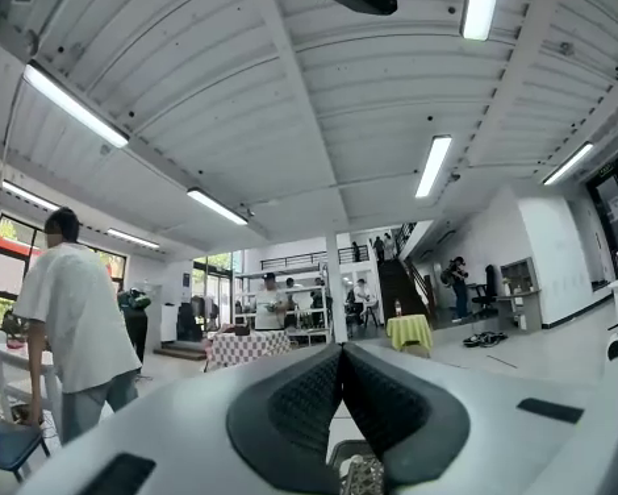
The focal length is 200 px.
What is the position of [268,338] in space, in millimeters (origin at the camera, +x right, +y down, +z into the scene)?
(-514, 1120, 2327)

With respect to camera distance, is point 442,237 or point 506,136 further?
point 442,237

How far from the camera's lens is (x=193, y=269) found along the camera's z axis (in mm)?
6291

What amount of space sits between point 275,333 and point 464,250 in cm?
511.5

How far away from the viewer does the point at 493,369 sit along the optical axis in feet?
4.932

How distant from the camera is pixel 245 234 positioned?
4.666 meters

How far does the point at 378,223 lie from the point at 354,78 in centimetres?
314.2

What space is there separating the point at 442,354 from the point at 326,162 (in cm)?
341.0

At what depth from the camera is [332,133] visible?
209.4 cm

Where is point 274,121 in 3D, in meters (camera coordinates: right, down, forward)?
(-0.405, -1.337, 1.932)

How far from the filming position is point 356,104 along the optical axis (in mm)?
1711

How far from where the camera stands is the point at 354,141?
7.227ft

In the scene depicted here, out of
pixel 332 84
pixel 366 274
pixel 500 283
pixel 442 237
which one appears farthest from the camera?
pixel 366 274

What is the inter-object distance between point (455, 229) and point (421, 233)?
1031mm

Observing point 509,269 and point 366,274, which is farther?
point 366,274

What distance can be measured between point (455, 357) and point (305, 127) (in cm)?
377.6

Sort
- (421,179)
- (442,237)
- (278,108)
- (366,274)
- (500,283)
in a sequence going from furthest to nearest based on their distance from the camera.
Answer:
(366,274)
(442,237)
(500,283)
(421,179)
(278,108)

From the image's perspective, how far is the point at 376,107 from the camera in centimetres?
171.7

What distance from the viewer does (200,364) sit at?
3.780m

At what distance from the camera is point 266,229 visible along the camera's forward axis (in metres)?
4.630

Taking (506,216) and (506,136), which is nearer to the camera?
(506,136)

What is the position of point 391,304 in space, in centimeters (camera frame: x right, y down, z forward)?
(262.3, 187.7, 589.2)

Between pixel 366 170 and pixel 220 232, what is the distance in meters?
3.406
